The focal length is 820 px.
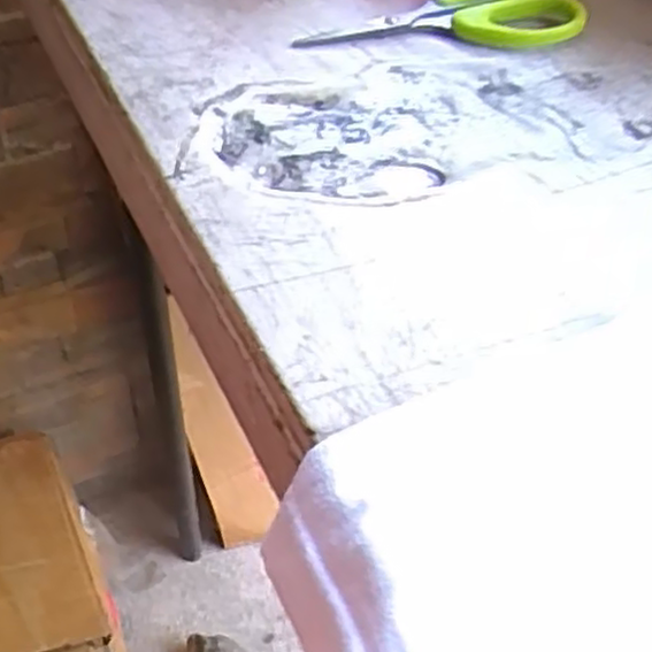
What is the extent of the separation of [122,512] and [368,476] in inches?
35.29

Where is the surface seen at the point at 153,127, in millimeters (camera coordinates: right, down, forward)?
(-67, -77, 323)

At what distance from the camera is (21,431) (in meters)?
0.888

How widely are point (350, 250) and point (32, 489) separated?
25.59 inches

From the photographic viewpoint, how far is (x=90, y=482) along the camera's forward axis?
3.431 ft

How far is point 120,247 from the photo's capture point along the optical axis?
79.0cm

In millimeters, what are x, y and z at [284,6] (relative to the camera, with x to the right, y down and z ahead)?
(-20, -141, 384)

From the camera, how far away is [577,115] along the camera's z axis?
33.5 cm

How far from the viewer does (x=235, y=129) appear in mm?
325

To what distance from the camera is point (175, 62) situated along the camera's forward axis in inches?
13.88

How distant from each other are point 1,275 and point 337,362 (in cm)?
61.2

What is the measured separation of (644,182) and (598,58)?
8.6 cm

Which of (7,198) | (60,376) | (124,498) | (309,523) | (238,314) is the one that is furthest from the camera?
(124,498)

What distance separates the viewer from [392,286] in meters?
0.257

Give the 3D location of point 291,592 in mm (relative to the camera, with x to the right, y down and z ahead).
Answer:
(-9, 69, 208)

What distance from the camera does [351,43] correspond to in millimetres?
359

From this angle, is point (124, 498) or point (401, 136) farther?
point (124, 498)

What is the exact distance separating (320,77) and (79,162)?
44.5 cm

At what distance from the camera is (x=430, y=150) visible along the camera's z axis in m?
0.317

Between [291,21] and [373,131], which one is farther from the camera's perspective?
[291,21]

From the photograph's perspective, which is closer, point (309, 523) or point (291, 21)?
point (309, 523)

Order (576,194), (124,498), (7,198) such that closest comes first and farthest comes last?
(576,194) < (7,198) < (124,498)

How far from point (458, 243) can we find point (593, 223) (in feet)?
0.151
